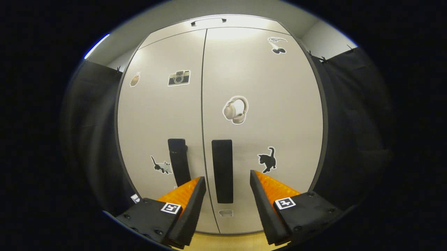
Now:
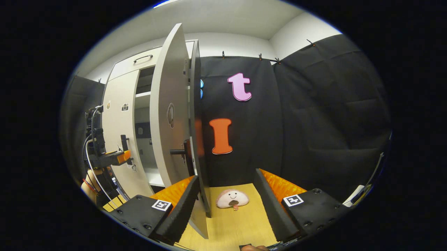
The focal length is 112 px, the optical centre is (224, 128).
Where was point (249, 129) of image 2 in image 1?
hidden
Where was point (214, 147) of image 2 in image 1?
hidden
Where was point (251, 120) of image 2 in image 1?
hidden
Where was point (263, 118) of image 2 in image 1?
hidden
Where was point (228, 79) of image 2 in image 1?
hidden
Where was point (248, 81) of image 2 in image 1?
hidden
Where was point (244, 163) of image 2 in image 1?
hidden
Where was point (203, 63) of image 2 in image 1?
hidden
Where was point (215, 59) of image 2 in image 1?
hidden
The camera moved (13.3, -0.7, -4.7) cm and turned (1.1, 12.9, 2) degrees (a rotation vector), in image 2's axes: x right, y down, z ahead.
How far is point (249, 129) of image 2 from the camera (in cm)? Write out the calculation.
Same point in image 1: hidden, so can't triangulate
Estimated depth ≈ 39.5 cm
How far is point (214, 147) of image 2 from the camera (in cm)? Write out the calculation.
Same point in image 1: hidden, so can't triangulate
Estimated depth ≈ 38.4 cm
